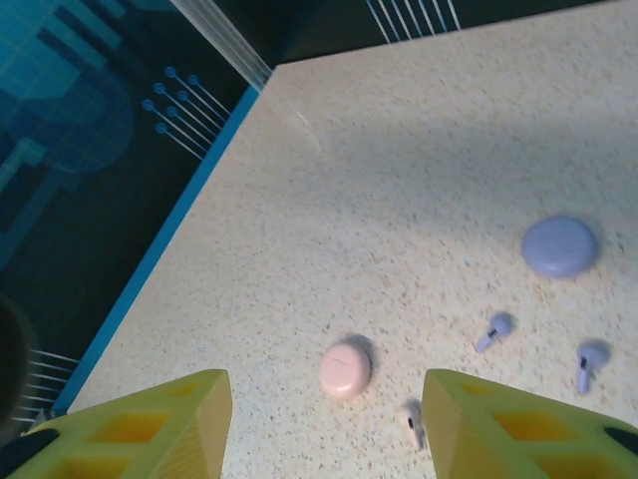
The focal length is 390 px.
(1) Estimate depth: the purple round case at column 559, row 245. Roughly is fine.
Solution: 285mm
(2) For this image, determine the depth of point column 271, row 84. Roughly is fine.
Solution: 730mm
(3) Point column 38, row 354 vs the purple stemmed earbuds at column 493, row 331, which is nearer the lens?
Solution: the purple stemmed earbuds at column 493, row 331
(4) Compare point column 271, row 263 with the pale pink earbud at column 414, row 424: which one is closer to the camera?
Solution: the pale pink earbud at column 414, row 424
